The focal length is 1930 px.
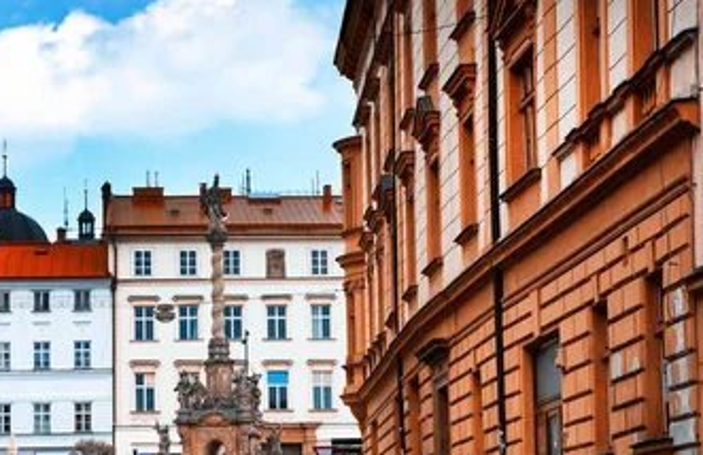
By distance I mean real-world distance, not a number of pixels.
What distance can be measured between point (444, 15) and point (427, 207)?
14.1 feet

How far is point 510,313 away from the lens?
31.0 meters

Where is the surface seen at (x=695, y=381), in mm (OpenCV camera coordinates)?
(3858, 1730, 21760)

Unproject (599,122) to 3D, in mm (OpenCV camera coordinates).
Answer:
(3212, -1358, 25131)

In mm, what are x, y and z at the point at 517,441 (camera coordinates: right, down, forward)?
(2637, 3400, 30741)

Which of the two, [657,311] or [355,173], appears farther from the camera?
[355,173]

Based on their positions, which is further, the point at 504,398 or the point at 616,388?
the point at 504,398

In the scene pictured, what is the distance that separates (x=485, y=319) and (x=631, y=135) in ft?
34.9

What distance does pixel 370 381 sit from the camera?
51.3 meters

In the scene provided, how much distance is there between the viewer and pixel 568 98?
27058 millimetres

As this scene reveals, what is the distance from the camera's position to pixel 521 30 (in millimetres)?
30094

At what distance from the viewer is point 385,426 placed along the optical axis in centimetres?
4824

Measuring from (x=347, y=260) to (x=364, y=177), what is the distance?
10.9 feet

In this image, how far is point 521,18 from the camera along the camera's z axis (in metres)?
29.7

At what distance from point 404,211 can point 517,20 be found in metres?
13.8

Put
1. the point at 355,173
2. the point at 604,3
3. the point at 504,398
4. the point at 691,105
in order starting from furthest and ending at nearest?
1. the point at 355,173
2. the point at 504,398
3. the point at 604,3
4. the point at 691,105

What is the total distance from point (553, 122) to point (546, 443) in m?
5.06

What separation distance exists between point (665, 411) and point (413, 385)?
766 inches

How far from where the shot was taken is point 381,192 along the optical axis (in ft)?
153

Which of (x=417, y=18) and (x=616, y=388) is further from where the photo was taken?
(x=417, y=18)

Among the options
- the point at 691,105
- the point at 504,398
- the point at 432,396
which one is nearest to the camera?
the point at 691,105

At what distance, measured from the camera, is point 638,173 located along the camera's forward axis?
2353cm

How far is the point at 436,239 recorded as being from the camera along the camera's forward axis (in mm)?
38262
